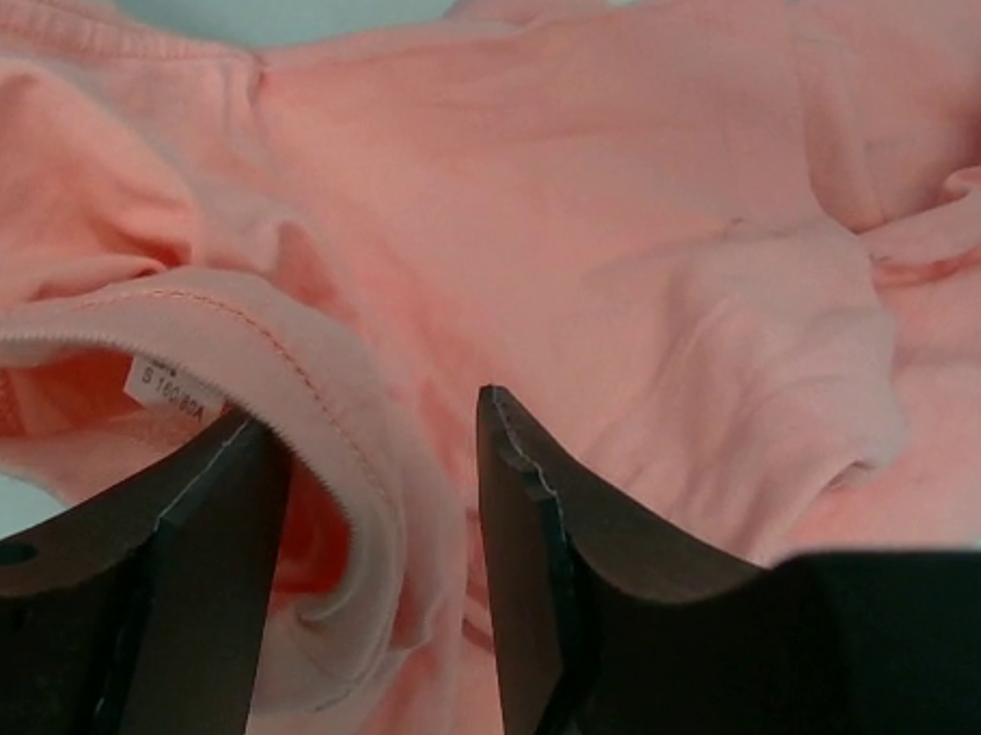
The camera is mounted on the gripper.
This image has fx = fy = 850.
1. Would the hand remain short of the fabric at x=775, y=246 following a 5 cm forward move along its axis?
Yes.
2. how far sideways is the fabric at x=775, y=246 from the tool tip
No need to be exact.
Right by 11 cm.
